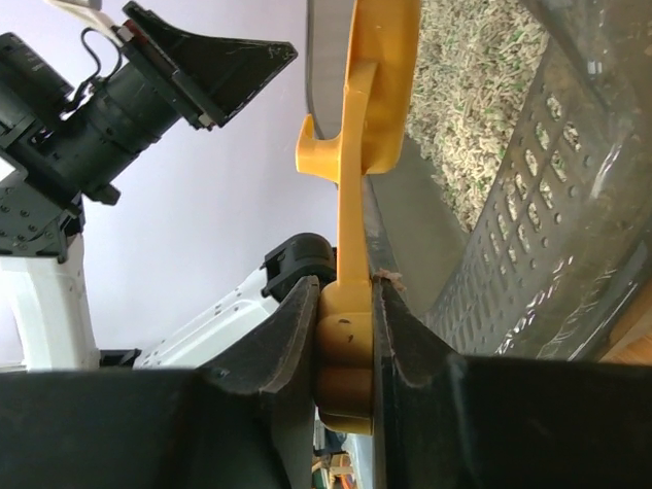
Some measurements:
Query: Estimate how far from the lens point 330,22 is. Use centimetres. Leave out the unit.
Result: 37.4
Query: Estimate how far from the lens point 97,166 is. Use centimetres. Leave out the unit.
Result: 36.4
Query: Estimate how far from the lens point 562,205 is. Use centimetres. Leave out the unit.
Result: 13.0
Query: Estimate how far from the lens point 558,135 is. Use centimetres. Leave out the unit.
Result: 13.1
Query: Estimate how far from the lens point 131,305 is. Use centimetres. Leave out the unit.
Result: 79.0
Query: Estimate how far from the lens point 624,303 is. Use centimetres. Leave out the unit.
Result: 12.2
